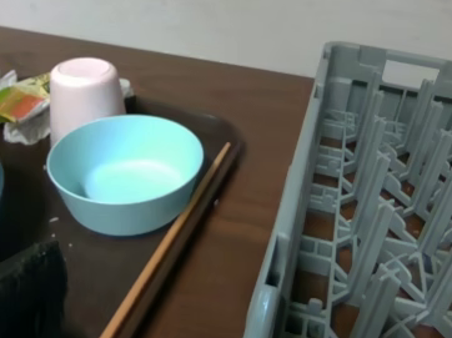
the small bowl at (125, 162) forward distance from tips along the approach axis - 0.252 m
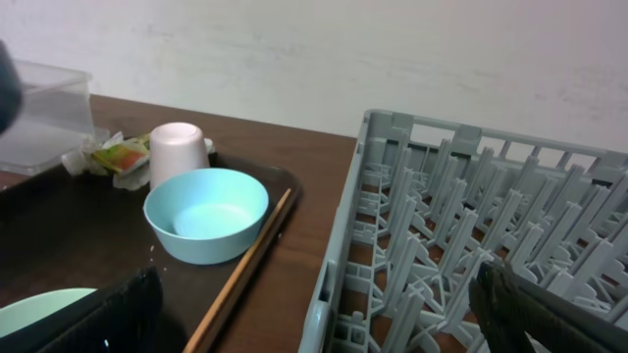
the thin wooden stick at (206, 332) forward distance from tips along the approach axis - 0.098 m
